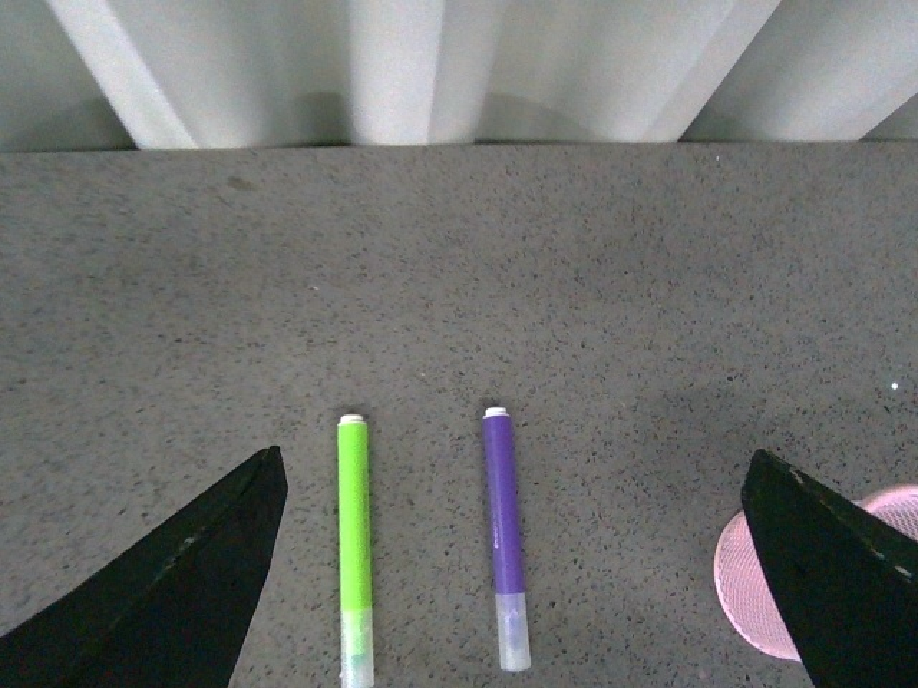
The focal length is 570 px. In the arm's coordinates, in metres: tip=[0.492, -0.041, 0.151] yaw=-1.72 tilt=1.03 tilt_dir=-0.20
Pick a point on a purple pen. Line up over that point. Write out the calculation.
Purple pen: at (502, 529)
Spot straight below the gripper: (428, 597)
Error right in the picture ≈ 0.037 m
Error up in the picture ≈ 0.033 m
Picture right, in the arm's axes = (cos(yaw), sin(yaw)) = (cos(-1.72), sin(-1.72)) = (-0.149, -0.989)
Picture up, in the arm's axes = (-sin(yaw), cos(yaw)) = (0.989, -0.149)
Move = error right × picture right + error up × picture up = 0.037 × (-0.149, -0.989) + 0.033 × (0.989, -0.149) = (0.027, -0.042) m
New position = tip + move = (0.492, -0.041) + (0.027, -0.042) = (0.519, -0.083) m
Length of the move = √(0.027² + (-0.042)²) = 0.050 m
Lined up to begin with (within 0.02 m)? 0.050 ≥ 0.02, so no
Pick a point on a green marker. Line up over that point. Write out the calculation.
Green marker: at (355, 538)
Spot straight below the gripper: (428, 597)
Error right in the picture ≈ -0.040 m
Error up in the picture ≈ 0.025 m
Picture right, in the arm's axes = (cos(yaw), sin(yaw)) = (cos(-1.72), sin(-1.72)) = (-0.149, -0.989)
Picture up, in the arm's axes = (-sin(yaw), cos(yaw)) = (0.989, -0.149)
Move = error right × picture right + error up × picture up = -0.040 × (-0.149, -0.989) + 0.025 × (0.989, -0.149) = (0.031, 0.036) m
New position = tip + move = (0.492, -0.041) + (0.031, 0.036) = (0.523, -0.005) m
Length of the move = √(0.031² + 0.036²) = 0.048 m
Lined up to begin with (within 0.02 m)? 0.048 ≥ 0.02, so no
